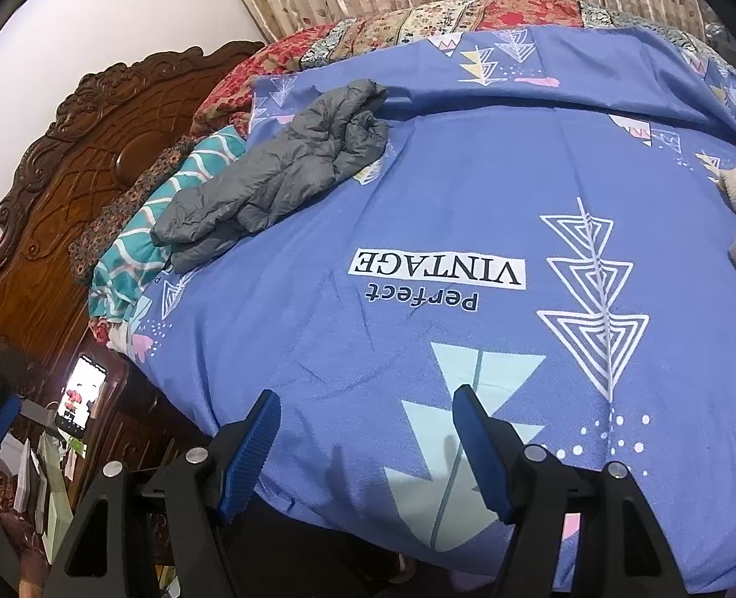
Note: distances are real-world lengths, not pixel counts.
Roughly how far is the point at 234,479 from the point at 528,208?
0.341 meters

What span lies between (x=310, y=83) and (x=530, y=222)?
66.5 cm

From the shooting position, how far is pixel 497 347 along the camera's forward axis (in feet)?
0.714

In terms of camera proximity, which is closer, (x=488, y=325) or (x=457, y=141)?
(x=488, y=325)

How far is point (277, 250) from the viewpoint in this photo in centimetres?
40.1

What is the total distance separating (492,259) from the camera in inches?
10.54

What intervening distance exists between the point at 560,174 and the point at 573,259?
0.484 ft

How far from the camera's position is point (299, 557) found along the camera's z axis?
0.203 metres

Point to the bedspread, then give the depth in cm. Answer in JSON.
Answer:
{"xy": [463, 200], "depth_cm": 33.0}

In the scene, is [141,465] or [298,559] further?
[141,465]

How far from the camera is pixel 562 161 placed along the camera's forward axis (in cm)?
31.9

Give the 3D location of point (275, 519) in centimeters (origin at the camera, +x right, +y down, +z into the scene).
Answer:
(-9.0, 21.2, 23.3)

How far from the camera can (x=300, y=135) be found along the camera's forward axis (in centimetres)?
44.9

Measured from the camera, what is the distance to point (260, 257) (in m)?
0.411

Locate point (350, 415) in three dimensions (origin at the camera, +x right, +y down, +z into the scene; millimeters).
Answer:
(-13, 86, 216)

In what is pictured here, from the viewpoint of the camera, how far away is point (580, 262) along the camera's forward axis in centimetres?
23.0

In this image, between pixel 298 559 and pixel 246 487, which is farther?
pixel 298 559
